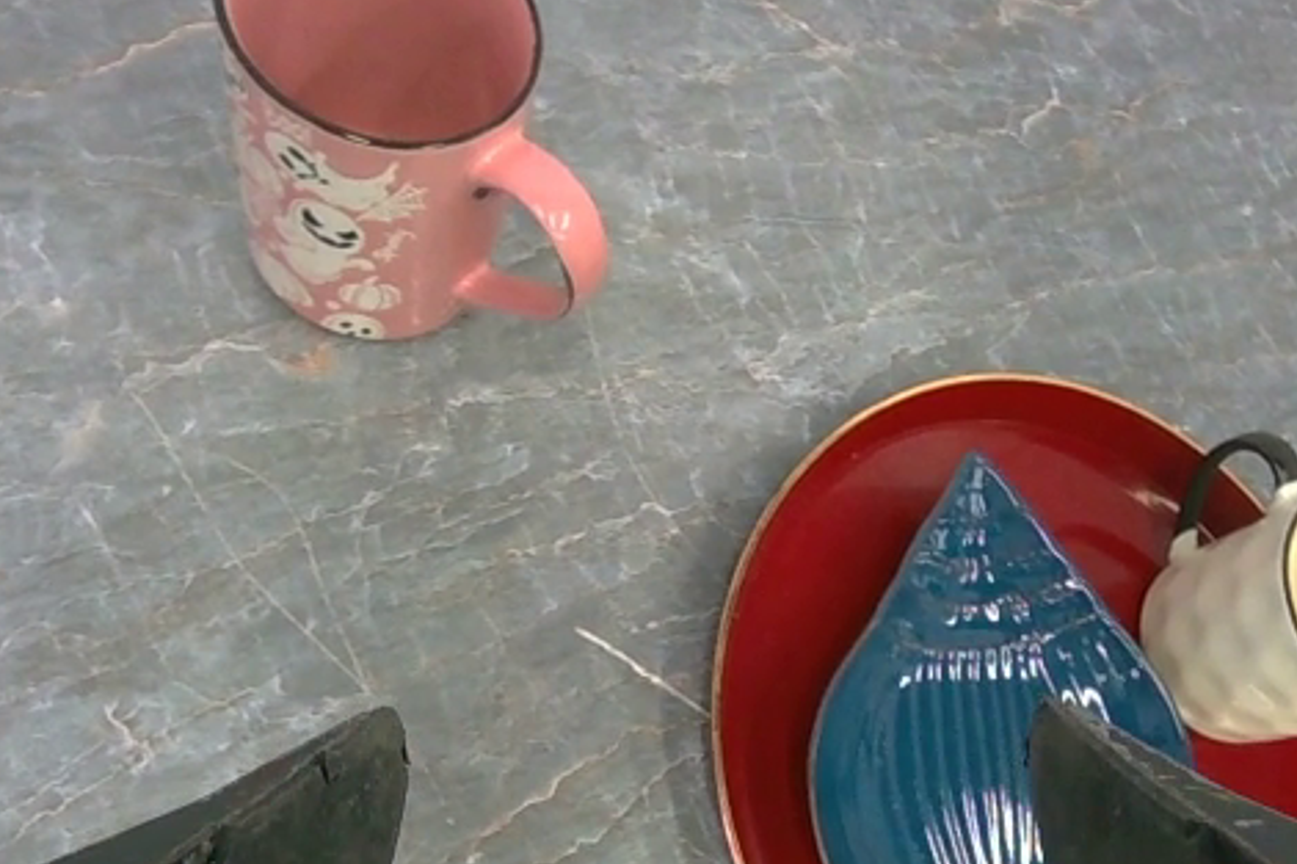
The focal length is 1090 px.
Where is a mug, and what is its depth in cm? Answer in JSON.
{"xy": [384, 40], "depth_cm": 33.4}
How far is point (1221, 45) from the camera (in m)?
0.600
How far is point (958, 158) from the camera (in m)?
0.511
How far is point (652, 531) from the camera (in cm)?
40.8
